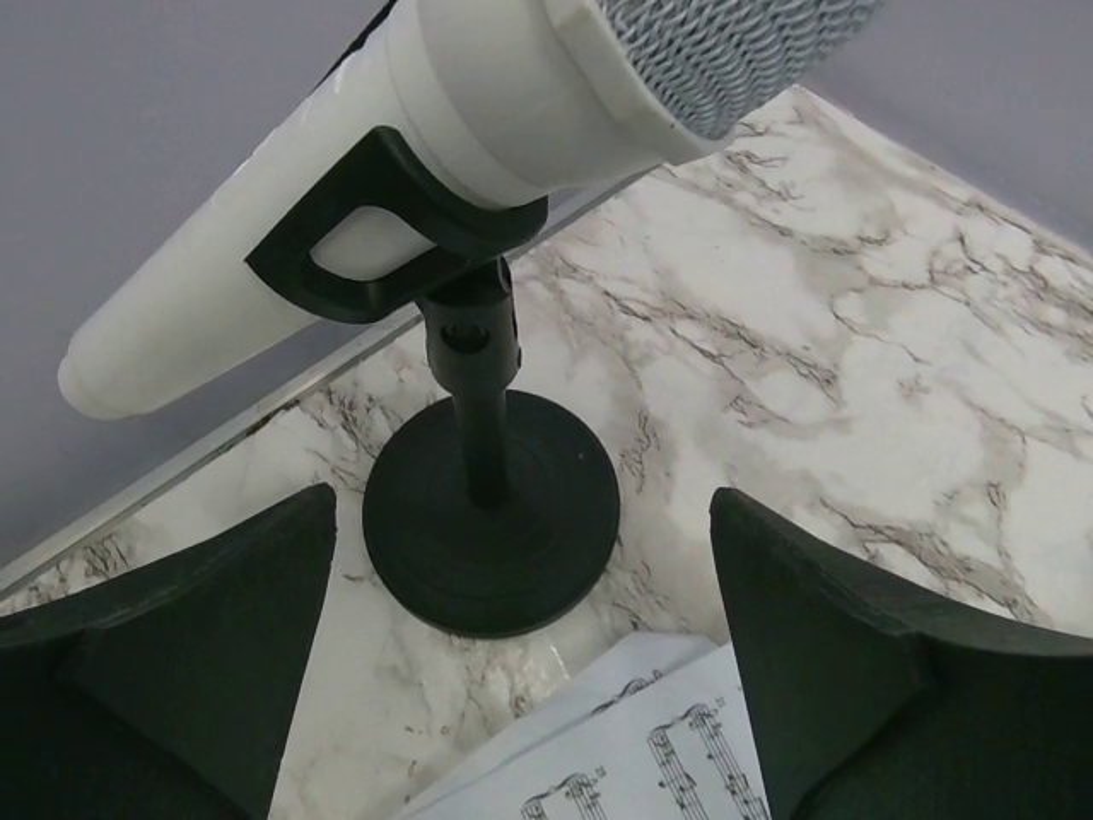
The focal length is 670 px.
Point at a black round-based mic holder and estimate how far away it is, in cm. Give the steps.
Position in the image: (490, 496)
Endpoints: (364, 526), (571, 414)
Size in the image = sqrt((571 - 364)^2 + (526 - 414)^2) = 235 px
Real size: about 10.3 cm
Depth = focal length * real size / size in the image = 670 * 10.3 / 235 = 29.4 cm
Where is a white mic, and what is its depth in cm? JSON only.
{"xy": [521, 101], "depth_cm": 8.8}
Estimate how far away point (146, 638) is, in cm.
7.9
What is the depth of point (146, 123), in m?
0.239
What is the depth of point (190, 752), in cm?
8.9
